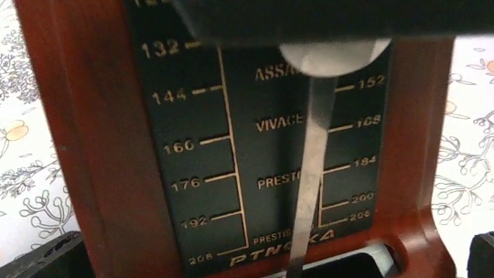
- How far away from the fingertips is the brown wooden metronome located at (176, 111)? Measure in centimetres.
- 5.3 cm.
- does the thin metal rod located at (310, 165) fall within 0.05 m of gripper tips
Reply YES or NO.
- YES.
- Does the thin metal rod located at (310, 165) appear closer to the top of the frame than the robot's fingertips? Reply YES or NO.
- YES.
